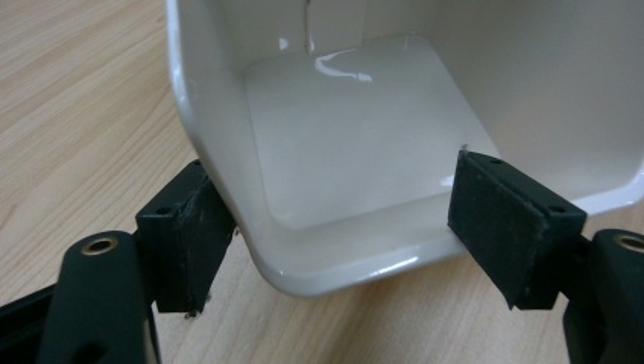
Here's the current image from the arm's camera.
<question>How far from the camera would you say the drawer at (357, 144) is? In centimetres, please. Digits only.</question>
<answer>19.0</answer>
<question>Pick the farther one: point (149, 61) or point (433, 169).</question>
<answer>point (149, 61)</answer>
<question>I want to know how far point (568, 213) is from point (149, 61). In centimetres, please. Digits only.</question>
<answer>25.8</answer>
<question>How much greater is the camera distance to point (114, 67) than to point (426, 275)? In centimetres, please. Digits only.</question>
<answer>7.9</answer>
